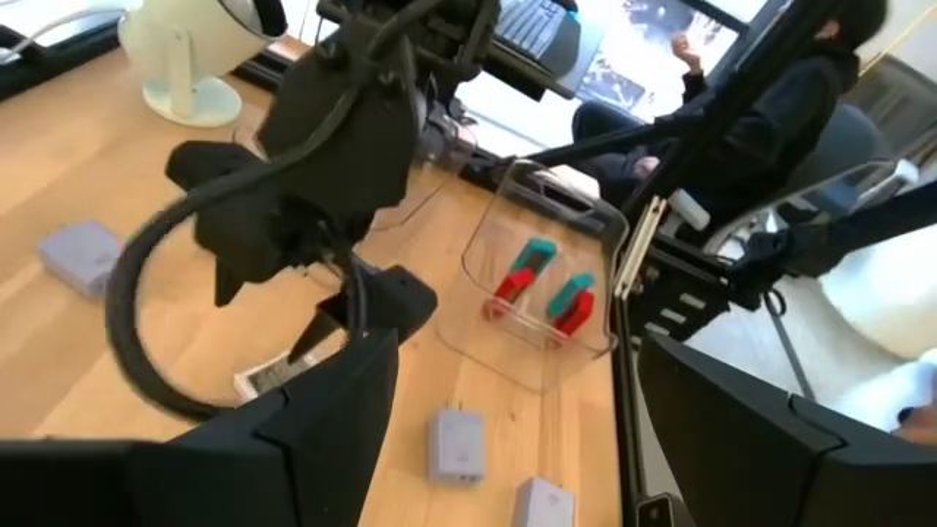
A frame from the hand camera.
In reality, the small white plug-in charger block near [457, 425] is 48 millimetres wide.
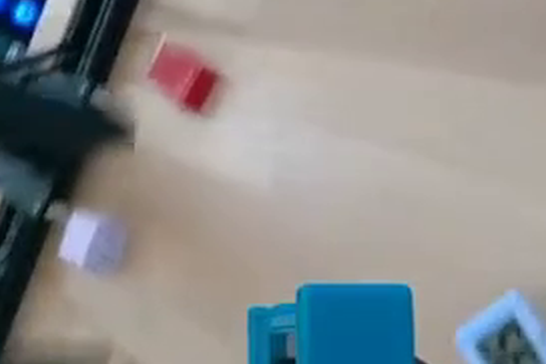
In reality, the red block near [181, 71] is 37 millimetres wide.
